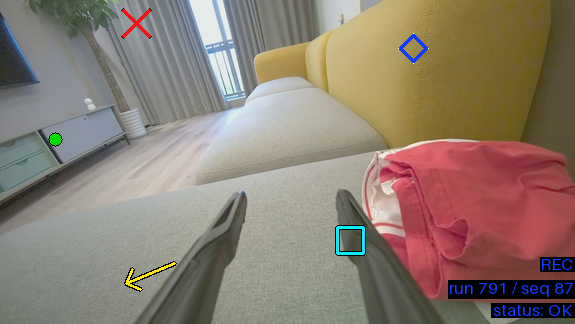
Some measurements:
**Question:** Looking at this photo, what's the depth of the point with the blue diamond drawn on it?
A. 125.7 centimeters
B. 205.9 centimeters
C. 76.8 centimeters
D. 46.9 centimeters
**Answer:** D

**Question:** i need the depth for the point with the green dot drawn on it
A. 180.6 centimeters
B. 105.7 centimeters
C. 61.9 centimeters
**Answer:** A

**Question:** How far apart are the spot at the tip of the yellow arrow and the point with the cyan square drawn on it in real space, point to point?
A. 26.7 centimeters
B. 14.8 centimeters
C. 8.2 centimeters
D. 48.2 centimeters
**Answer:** A

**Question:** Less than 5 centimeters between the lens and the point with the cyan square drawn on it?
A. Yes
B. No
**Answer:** B

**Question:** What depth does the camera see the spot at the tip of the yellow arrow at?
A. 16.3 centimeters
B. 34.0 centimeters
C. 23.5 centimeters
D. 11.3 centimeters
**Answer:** C

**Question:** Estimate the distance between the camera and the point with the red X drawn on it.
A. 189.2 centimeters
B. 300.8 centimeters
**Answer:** B

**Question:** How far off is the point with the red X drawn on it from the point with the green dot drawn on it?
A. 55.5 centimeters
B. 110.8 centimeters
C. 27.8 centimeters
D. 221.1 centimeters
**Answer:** D

